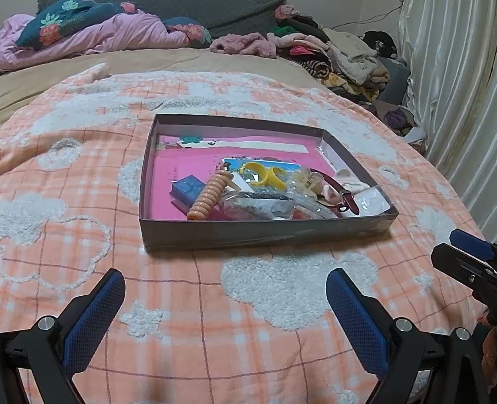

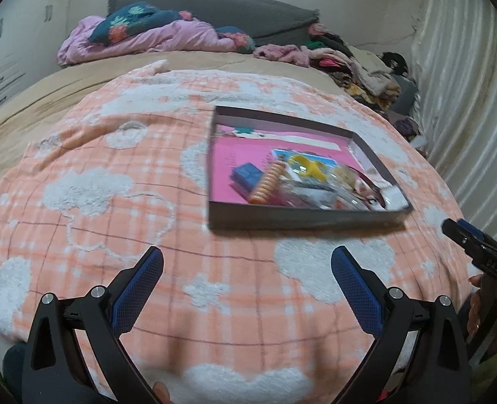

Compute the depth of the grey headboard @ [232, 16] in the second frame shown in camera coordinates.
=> 1334 millimeters
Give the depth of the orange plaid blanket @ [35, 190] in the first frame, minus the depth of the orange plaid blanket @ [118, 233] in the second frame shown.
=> 51 millimeters
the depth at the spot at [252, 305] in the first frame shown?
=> 198 millimeters
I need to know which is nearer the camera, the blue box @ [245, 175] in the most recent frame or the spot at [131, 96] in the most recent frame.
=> the blue box @ [245, 175] in the most recent frame
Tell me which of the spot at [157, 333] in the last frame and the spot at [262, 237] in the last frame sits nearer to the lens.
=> the spot at [157, 333] in the last frame
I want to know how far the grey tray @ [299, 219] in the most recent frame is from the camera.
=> 209 millimeters
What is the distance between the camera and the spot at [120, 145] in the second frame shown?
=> 271 millimeters
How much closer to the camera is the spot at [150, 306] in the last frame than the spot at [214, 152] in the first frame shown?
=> 205 millimeters
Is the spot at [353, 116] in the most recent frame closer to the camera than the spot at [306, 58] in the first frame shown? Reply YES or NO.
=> YES
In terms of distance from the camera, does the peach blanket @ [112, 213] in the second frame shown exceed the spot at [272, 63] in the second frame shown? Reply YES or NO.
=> NO
